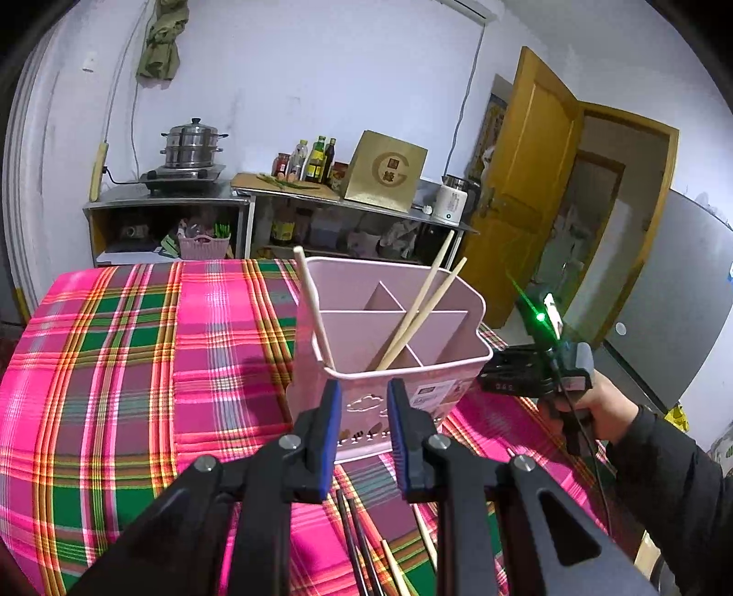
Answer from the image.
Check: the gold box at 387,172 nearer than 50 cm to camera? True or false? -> false
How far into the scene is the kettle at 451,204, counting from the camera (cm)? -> 122.7 cm
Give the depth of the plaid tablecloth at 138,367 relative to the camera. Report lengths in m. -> 0.222 m
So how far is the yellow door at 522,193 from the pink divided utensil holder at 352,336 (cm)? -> 172.5 cm
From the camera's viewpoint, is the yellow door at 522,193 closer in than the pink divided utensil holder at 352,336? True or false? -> false
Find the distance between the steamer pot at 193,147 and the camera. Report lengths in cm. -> 83.5 cm
